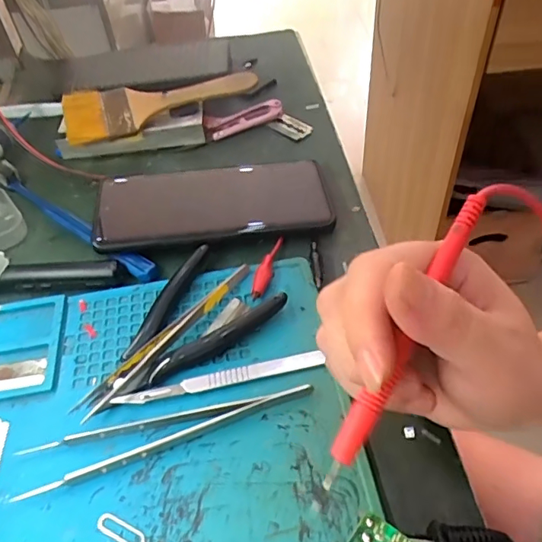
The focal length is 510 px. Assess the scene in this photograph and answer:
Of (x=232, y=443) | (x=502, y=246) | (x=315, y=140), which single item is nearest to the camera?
(x=232, y=443)

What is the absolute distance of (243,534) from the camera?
23.2 cm

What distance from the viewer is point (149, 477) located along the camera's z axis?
0.252m

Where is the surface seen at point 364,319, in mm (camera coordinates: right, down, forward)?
(33, 17, 178)

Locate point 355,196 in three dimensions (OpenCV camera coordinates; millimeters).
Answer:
(62, -55, 374)

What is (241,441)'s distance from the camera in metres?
0.260

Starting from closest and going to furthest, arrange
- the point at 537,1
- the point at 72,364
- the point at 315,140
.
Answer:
the point at 72,364 < the point at 315,140 < the point at 537,1

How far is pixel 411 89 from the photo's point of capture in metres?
1.156

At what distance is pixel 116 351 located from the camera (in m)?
0.303

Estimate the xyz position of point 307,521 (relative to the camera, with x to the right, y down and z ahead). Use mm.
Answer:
(17, 115, 233)

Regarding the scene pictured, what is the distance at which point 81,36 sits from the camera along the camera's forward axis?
3.604ft

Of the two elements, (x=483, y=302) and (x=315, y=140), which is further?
(x=315, y=140)

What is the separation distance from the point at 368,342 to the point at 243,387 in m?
0.120

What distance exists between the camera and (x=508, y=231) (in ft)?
3.708

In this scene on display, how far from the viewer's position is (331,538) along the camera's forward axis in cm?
22.8

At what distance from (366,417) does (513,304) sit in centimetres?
8.0

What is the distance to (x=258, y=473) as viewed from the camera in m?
0.249

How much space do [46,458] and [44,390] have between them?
3.9 centimetres

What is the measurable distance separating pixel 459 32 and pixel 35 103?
0.770 metres

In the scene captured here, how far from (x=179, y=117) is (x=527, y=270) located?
1.043m

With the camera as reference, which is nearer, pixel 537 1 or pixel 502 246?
pixel 537 1

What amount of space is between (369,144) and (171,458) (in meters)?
1.294

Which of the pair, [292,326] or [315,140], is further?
[315,140]
